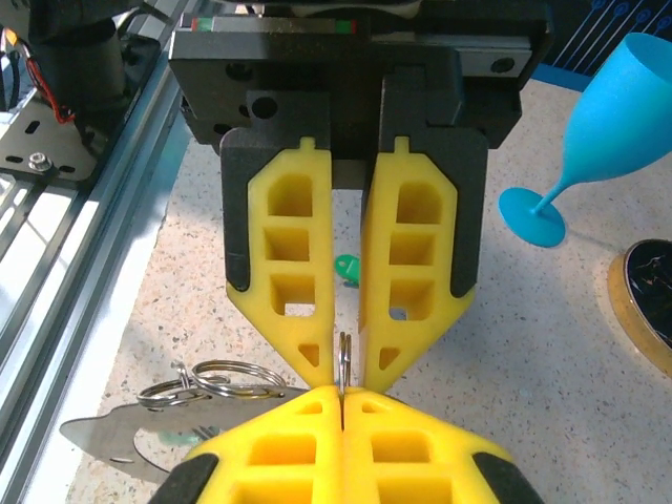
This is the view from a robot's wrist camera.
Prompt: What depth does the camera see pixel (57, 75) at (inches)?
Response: Approx. 11.6 inches

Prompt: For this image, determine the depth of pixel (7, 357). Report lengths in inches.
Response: Approx. 9.2 inches

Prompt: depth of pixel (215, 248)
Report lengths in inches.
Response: Approx. 11.9 inches

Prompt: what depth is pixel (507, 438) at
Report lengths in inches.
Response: Approx. 11.0 inches

